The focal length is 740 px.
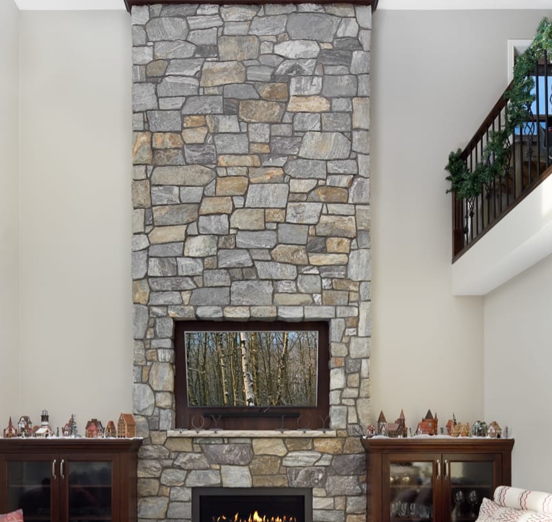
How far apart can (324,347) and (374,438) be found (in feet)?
3.21

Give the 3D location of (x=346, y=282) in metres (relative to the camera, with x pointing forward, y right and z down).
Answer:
(6.59, 0.63, 0.19)

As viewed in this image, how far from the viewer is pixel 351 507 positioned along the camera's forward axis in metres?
6.27

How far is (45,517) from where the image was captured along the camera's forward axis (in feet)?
19.2

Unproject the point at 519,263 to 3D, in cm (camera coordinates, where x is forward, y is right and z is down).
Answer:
(564, 183, 3)

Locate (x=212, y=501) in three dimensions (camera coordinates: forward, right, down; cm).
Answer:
(629, -55, 210)

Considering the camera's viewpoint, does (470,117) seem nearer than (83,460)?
No

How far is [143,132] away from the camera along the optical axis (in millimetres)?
6691

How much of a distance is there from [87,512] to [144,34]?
13.8ft

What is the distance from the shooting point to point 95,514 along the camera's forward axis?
5.88 m

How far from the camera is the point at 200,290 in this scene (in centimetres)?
652

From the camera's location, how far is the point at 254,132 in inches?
265

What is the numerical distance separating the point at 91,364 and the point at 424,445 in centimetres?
304

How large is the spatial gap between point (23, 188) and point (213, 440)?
293 cm

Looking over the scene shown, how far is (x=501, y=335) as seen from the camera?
6456 mm

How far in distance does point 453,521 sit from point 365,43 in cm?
425

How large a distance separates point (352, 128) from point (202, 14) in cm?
170

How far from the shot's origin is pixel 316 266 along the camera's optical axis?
6593 millimetres

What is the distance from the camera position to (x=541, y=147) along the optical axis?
609cm
